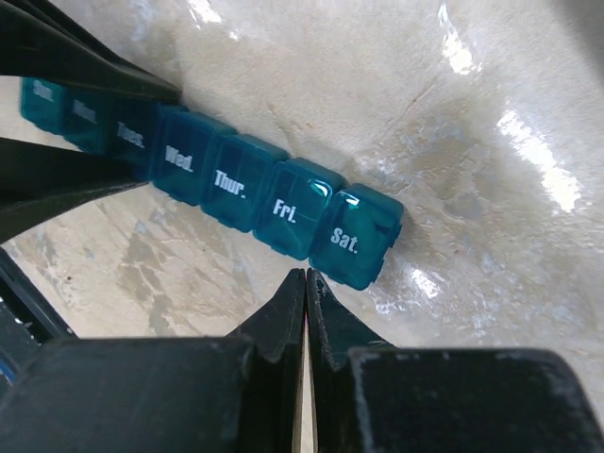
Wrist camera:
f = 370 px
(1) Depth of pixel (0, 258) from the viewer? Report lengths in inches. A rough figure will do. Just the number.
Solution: 11
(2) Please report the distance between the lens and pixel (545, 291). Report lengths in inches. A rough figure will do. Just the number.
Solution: 6
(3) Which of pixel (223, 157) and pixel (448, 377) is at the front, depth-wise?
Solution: pixel (448, 377)
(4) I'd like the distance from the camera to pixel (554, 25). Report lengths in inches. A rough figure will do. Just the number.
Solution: 5
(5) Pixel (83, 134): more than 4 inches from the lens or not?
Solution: Yes
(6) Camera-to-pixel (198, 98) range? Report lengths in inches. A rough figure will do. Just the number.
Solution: 7
